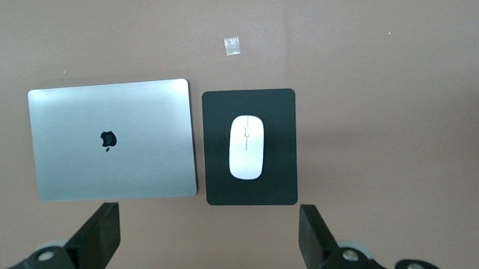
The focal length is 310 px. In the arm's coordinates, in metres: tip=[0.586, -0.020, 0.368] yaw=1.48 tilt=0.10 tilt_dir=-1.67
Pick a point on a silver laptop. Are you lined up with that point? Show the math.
Silver laptop: pixel (110, 141)
Spot straight below the gripper: (245, 113)
Error right in the image ≈ -0.243 m
Error up in the image ≈ -0.051 m
Image right, in the arm's axes = (cos(yaw), sin(yaw)) = (cos(1.48), sin(1.48)) = (0.091, 0.996)
Image up, in the arm's axes = (-sin(yaw), cos(yaw)) = (-0.996, 0.091)
Move = error right × image right + error up × image up = -0.243 × (0.091, 0.996) + (-0.051) × (-0.996, 0.091) = (0.029, -0.247) m
Goal = tip + move = (0.586, -0.020) + (0.029, -0.247) = (0.615, -0.267) m
Length of the move = √(0.029² + (-0.247)²) = 0.249 m
Lined up (within 0.02 m)? 0.249 ≥ 0.02, so no
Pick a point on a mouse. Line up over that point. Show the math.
Mouse: pixel (246, 128)
Spot straight below the gripper: (245, 113)
Error right in the image ≈ 0.003 m
Error up in the image ≈ -0.025 m
Image right, in the arm's axes = (cos(yaw), sin(yaw)) = (cos(1.48), sin(1.48)) = (0.091, 0.996)
Image up, in the arm's axes = (-sin(yaw), cos(yaw)) = (-0.996, 0.091)
Move = error right × image right + error up × image up = 0.003 × (0.091, 0.996) + (-0.025) × (-0.996, 0.091) = (0.025, 0.001) m
Goal = tip + move = (0.586, -0.020) + (0.025, 0.001) = (0.611, -0.019) m
Length of the move = √(0.025² + 0.001²) = 0.025 m
Lined up before moving (within 0.02 m)? 0.025 ≥ 0.02, so no
